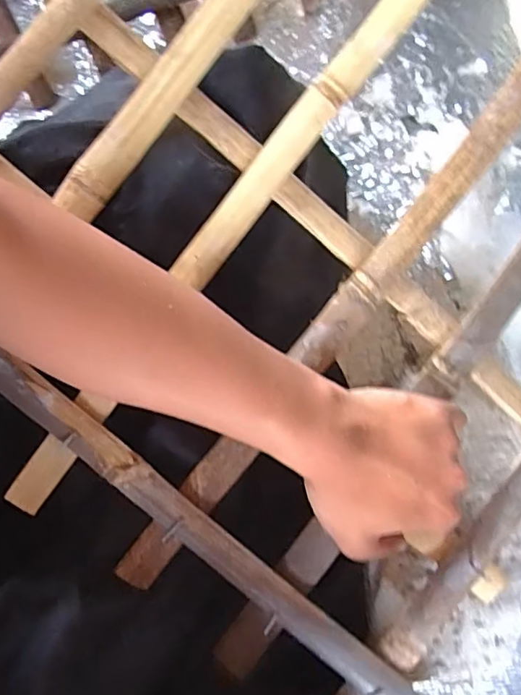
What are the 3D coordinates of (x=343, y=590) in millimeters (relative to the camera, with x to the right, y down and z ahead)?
(55, 177, 421)

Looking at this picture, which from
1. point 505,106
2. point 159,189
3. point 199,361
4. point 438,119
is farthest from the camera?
point 438,119

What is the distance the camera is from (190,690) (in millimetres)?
345

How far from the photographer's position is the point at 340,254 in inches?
14.82

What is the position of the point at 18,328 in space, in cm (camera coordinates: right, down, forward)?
(-13.1, -1.1, 27.7)

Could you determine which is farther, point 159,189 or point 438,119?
point 438,119

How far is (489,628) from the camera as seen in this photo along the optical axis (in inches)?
16.69

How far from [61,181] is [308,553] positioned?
29.1 cm

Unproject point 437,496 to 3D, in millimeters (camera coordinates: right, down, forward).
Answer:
(103, 90, 354)

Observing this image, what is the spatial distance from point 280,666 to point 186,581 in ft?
0.290

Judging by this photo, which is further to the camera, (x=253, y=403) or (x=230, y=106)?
(x=230, y=106)

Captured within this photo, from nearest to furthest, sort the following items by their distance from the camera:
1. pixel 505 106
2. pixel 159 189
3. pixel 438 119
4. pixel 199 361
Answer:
1. pixel 199 361
2. pixel 159 189
3. pixel 505 106
4. pixel 438 119

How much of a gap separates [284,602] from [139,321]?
21.4 centimetres

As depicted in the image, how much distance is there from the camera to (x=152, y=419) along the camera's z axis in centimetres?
35.8

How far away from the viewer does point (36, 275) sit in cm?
26.5

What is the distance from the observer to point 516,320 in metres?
0.556

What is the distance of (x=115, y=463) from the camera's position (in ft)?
1.118

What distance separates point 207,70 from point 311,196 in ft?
0.342

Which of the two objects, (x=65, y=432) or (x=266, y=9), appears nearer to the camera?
(x=65, y=432)

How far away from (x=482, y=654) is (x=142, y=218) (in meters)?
0.388

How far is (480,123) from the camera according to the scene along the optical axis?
378mm

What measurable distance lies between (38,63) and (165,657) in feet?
1.245

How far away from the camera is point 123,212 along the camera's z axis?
0.334 metres
